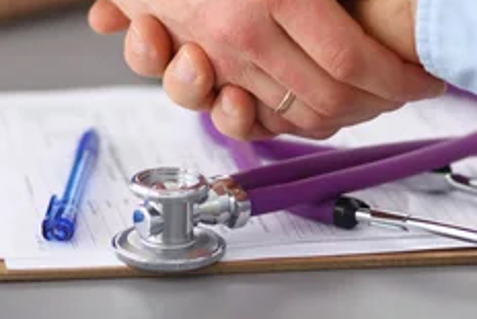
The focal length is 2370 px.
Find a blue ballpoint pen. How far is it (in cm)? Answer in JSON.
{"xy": [72, 192], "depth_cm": 96.0}
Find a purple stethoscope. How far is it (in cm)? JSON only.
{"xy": [373, 167], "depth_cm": 96.2}
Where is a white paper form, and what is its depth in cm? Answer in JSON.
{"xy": [177, 136], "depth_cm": 105.8}
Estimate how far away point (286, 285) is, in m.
0.901
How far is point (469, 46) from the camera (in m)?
0.904
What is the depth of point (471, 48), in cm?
90.3
